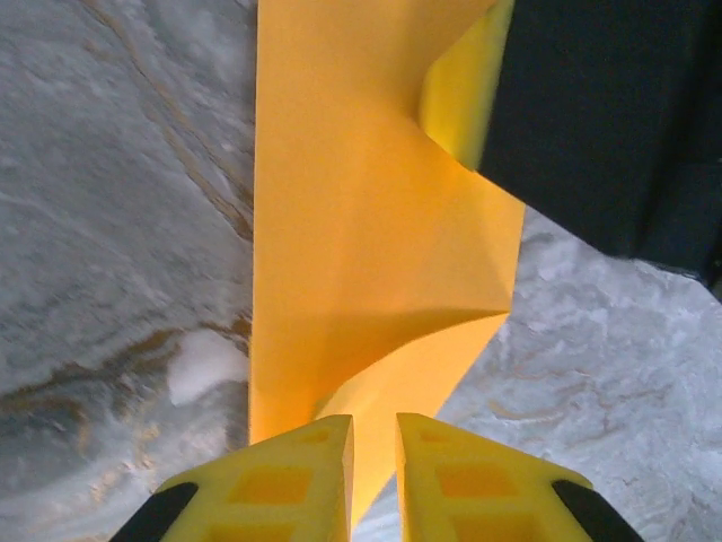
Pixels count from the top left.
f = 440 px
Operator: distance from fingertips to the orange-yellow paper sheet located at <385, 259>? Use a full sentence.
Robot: Measured at the fingertips, my distance to the orange-yellow paper sheet is 5.4 centimetres.
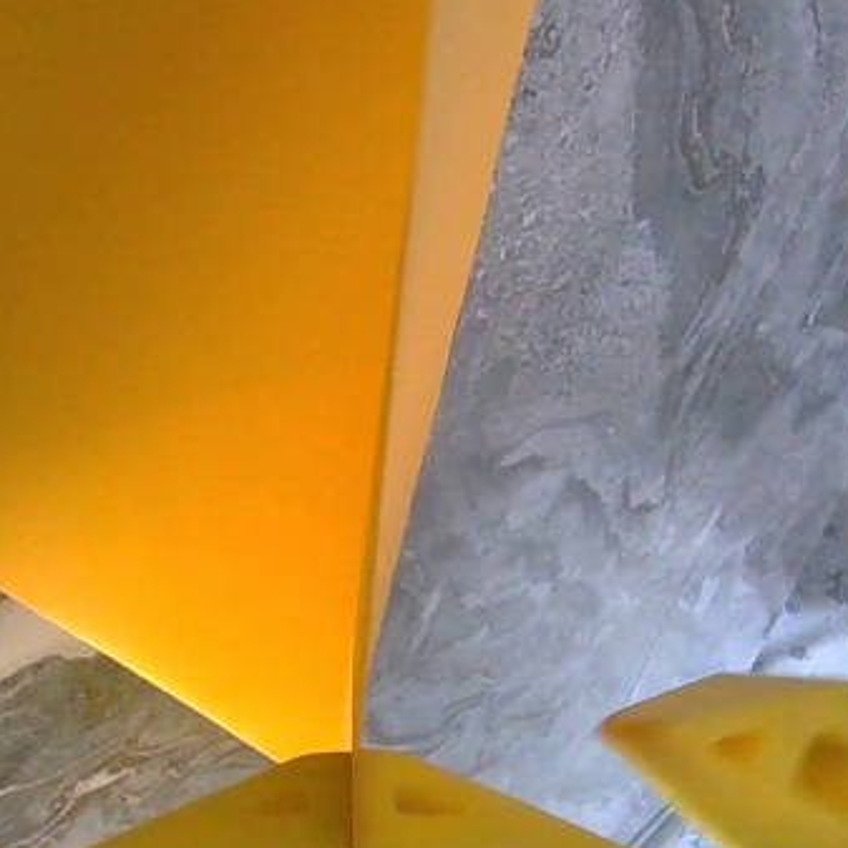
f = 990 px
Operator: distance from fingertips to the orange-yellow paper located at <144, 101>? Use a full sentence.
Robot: Measured at the fingertips, my distance to the orange-yellow paper is 6.5 centimetres.
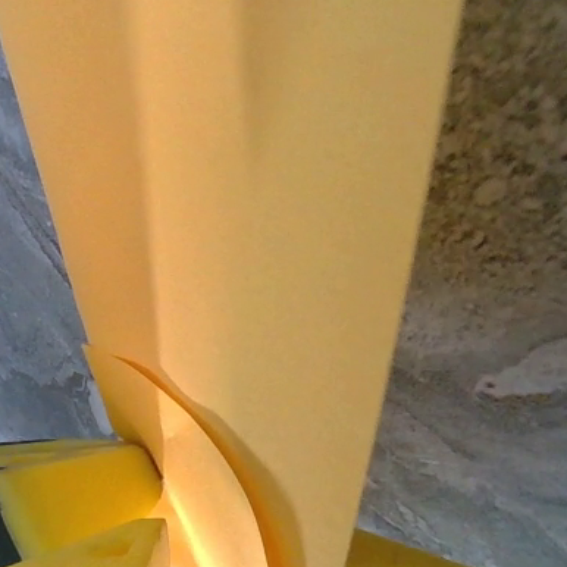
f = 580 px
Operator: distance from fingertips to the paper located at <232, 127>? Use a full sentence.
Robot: Measured at the fingertips, my distance to the paper located at <232, 127> is 6.4 centimetres.
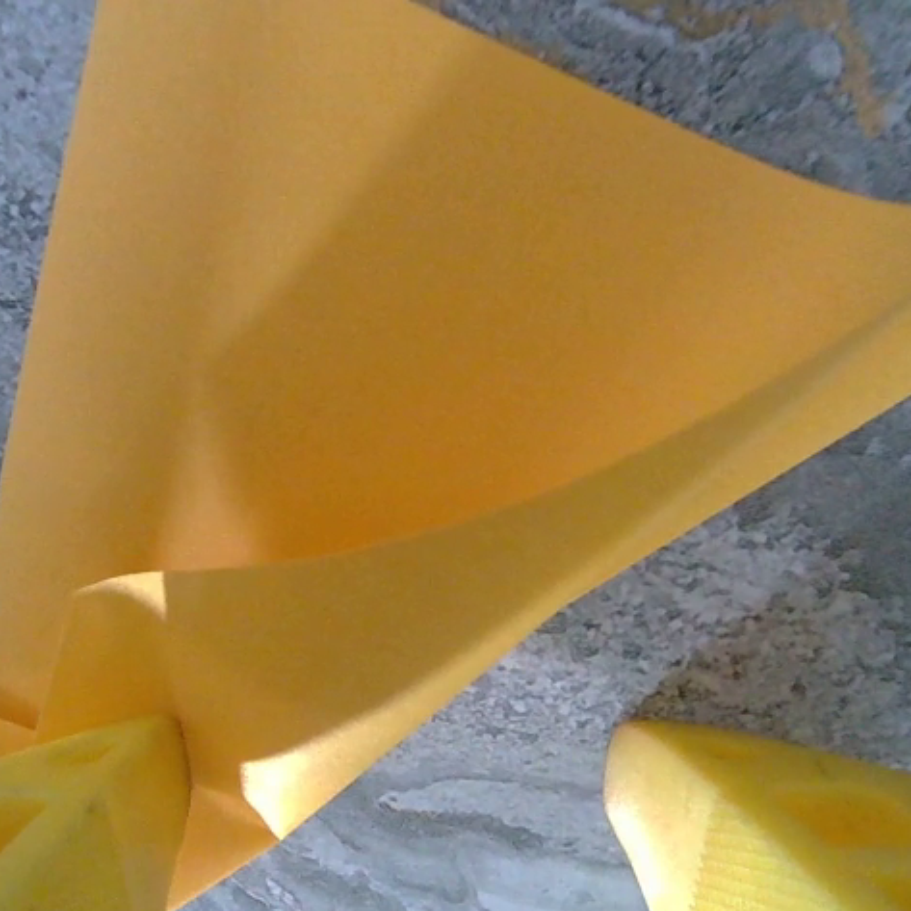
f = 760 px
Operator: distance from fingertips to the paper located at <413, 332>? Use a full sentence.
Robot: Measured at the fingertips, my distance to the paper is 5.1 centimetres.
